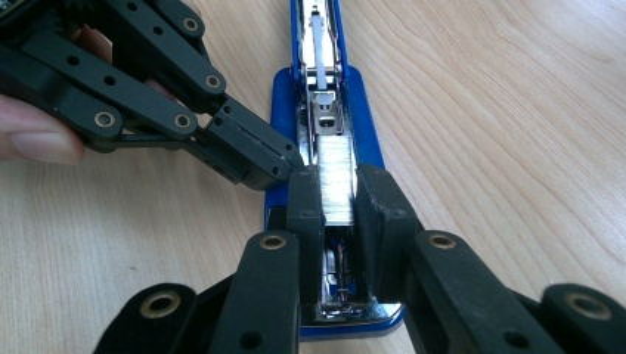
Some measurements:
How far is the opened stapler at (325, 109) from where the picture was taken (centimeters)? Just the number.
13.6
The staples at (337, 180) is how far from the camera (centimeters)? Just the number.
9.9
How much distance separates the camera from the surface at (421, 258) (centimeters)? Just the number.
6.5
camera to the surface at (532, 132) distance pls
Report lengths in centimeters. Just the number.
17.1
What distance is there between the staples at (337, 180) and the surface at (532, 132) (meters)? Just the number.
0.134
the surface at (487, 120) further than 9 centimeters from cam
Yes
